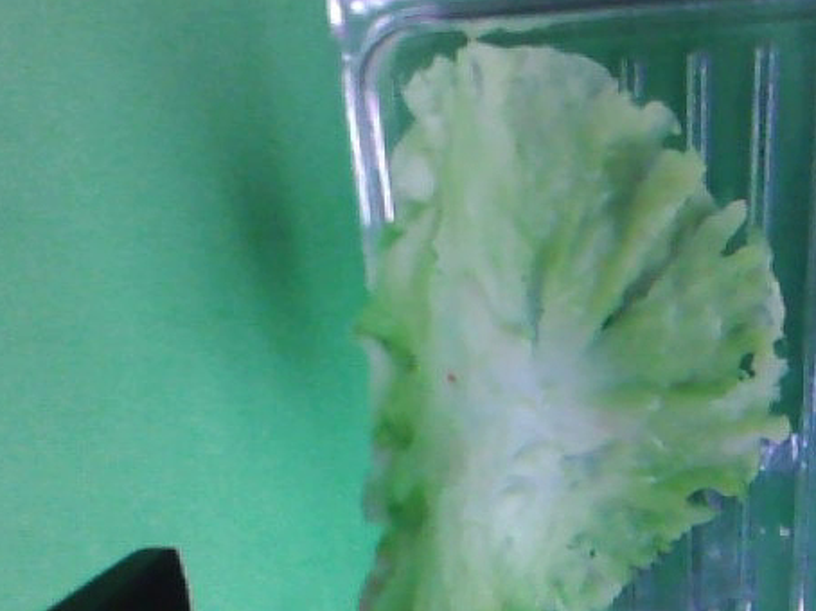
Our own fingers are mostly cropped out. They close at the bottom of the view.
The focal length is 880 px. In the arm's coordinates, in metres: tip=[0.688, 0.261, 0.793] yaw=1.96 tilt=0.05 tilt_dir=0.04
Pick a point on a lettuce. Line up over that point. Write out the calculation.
Lettuce: pixel (568, 326)
Going straight down, the gripper lands at: (503, 458)
Offset right in the picture ≈ 0.011 m
Offset up in the picture ≈ 0.021 m
Picture right, in the arm's axes = (cos(yaw), sin(yaw)) = (cos(1.96), sin(1.96)) = (-0.379, 0.925)
Picture up, in the arm's axes = (-sin(yaw), cos(yaw)) = (-0.925, -0.379)
Move = offset right × picture right + offset up × picture up = 0.011 × (-0.379, 0.925) + 0.021 × (-0.925, -0.379) = (-0.024, 0.002) m
Goal = tip + move = (0.688, 0.261) + (-0.024, 0.002) = (0.664, 0.263) m
Distance to move = √((-0.024)² + 0.002²) = 0.024 m
Lined up before moving (within 0.02 m)? 0.024 ≥ 0.02, so no
